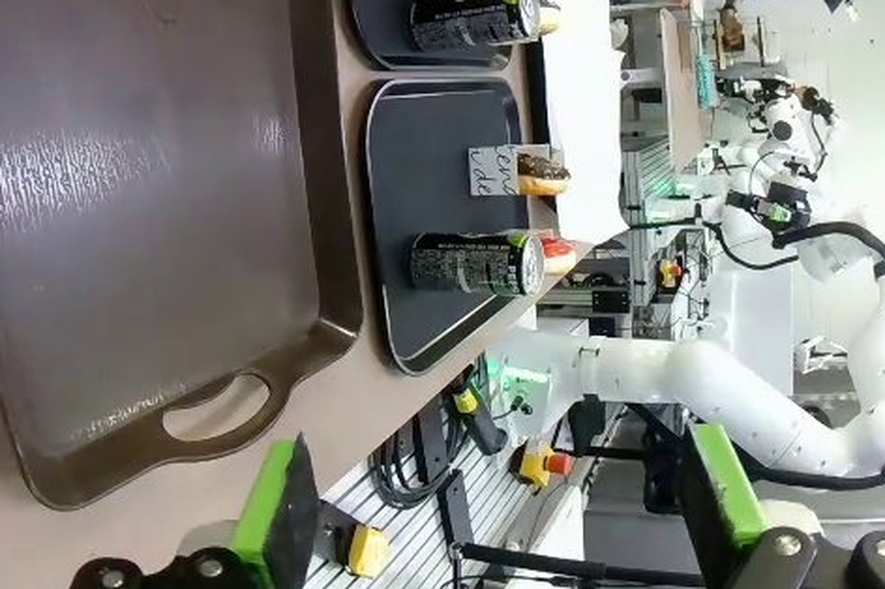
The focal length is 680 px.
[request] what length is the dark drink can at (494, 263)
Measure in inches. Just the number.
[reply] 4.7
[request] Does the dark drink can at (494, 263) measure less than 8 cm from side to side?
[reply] Yes
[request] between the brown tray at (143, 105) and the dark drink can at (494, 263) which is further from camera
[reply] dark drink can
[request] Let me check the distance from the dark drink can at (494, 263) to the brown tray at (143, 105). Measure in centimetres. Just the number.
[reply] 34.0
